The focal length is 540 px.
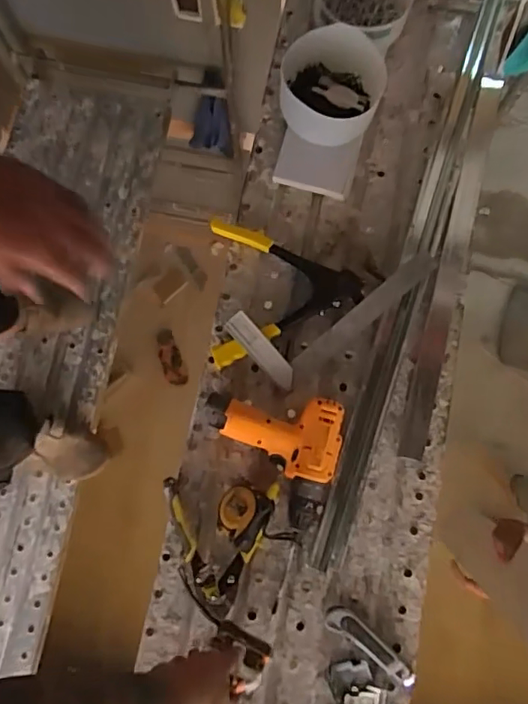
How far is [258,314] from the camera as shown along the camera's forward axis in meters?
0.84

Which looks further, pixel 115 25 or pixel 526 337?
pixel 526 337

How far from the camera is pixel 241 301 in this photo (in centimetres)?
85.1

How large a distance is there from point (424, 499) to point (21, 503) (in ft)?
2.92

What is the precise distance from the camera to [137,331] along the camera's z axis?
2.67 meters

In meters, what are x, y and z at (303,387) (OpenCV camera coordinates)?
(0.059, 0.053, 0.809)

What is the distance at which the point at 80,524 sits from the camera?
2379mm

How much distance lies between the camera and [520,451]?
2.47 metres

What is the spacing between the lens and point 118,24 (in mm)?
1380

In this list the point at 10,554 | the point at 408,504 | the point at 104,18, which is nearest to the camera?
the point at 408,504

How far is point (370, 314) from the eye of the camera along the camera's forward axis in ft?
2.62

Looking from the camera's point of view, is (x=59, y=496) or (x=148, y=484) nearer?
(x=59, y=496)

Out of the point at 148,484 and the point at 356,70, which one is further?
the point at 148,484

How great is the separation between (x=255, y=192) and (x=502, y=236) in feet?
7.09

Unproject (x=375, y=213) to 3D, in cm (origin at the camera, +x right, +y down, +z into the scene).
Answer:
(18.3, -22.7, 88.7)

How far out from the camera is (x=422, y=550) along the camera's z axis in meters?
0.77

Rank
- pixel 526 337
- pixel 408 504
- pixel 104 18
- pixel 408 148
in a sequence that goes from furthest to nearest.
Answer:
pixel 526 337 > pixel 104 18 > pixel 408 148 > pixel 408 504

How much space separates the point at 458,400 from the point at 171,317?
57.02 inches

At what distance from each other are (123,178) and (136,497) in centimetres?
158.4

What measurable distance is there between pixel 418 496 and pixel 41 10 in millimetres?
1490

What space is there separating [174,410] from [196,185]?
1.02m

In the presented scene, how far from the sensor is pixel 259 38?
1291 mm

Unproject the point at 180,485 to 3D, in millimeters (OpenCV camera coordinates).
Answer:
(-121, 194, 783)
